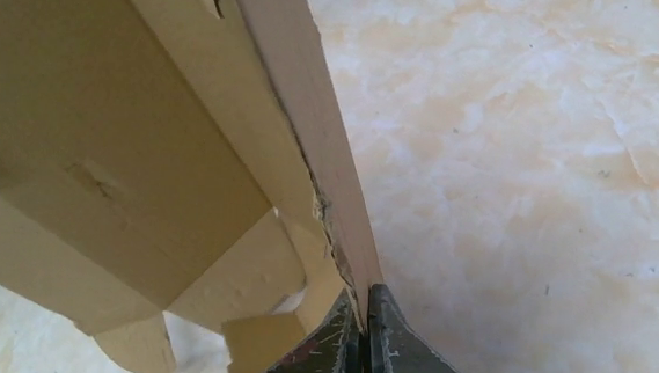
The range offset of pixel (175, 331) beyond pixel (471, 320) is 2.6 in.
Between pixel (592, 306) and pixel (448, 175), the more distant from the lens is pixel (448, 175).
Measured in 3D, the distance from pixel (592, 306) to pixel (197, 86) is 8.8 in.
